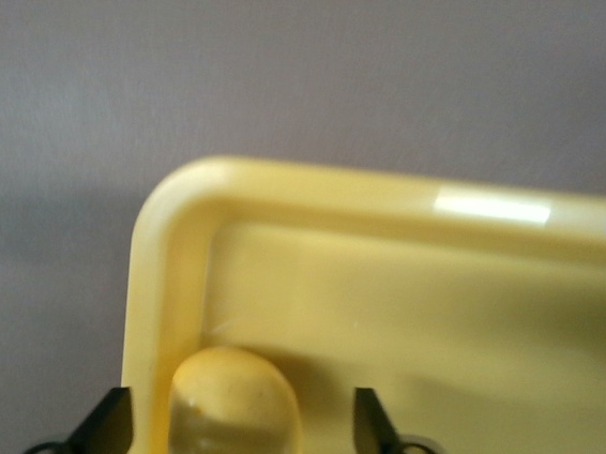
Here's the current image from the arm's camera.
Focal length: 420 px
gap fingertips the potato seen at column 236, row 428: 0.9 cm
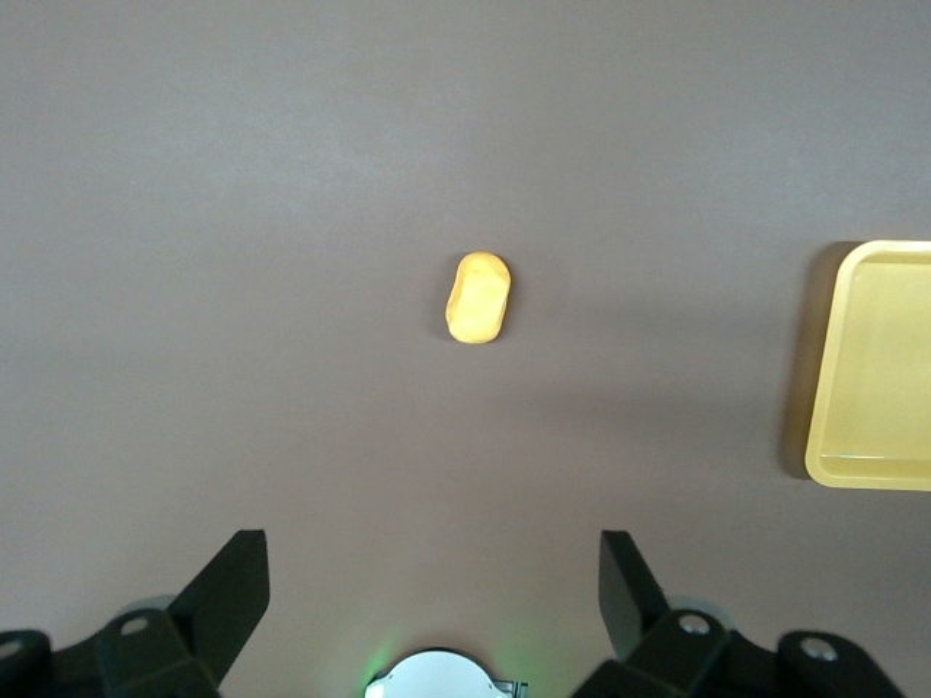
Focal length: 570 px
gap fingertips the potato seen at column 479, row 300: 41.7 cm
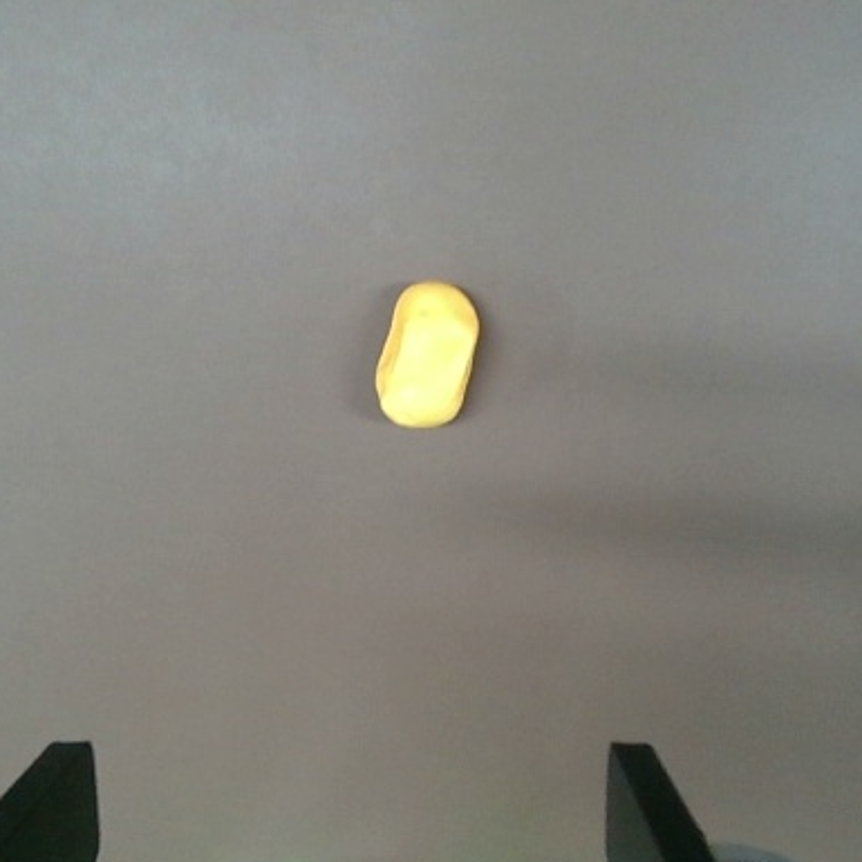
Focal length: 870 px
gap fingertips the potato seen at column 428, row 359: 40.5 cm
